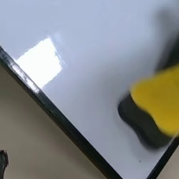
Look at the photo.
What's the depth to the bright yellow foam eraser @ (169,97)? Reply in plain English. The depth of the bright yellow foam eraser @ (169,97) is 185 mm.
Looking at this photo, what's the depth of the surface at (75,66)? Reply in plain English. The camera is separated from the surface at (75,66) by 202 mm.
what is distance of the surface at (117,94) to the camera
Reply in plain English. The surface at (117,94) lies at roughly 209 mm from the camera.
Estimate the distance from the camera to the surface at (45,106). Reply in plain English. The camera sees the surface at (45,106) at a depth of 183 mm.
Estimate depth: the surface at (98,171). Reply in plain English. The camera sees the surface at (98,171) at a depth of 215 mm.
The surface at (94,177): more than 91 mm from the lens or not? Yep
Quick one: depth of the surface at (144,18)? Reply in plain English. In camera coordinates, the surface at (144,18) has a depth of 246 mm.
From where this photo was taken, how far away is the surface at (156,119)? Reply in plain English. Measured from the camera, the surface at (156,119) is 173 mm away.
